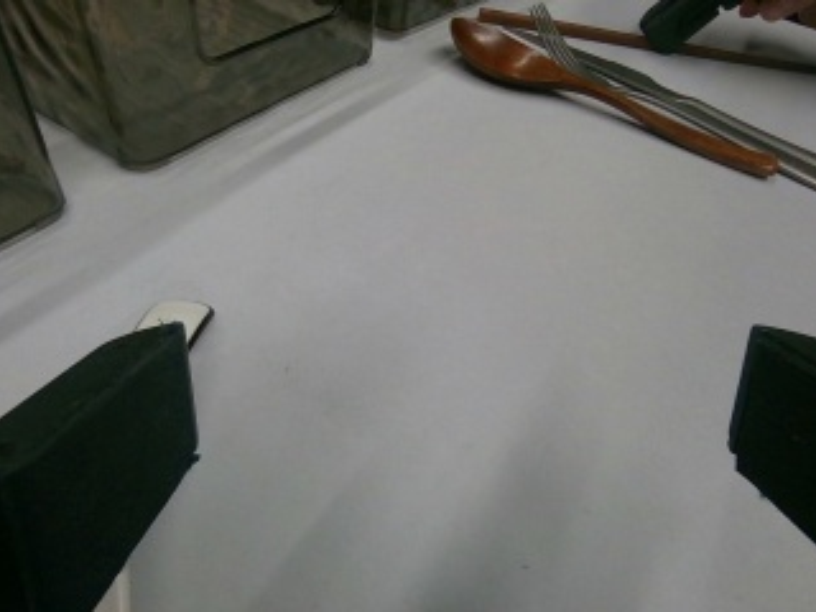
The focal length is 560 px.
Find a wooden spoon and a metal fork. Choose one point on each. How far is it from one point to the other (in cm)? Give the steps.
Wooden spoon: pixel (506, 59), depth: about 28.9 cm
Metal fork: pixel (794, 167), depth: about 28.0 cm
Offset across the image: about 15.7 cm
Depth offset = 28.9 - 28.0 = 0.9 cm
Distance = sqrt(offset across the image^2 + depth offset^2) = sqrt(15.7^2 + 0.9^2) = 15.7 cm
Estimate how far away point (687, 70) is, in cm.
35.3
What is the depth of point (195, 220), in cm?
19.5
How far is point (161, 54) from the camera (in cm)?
18.7
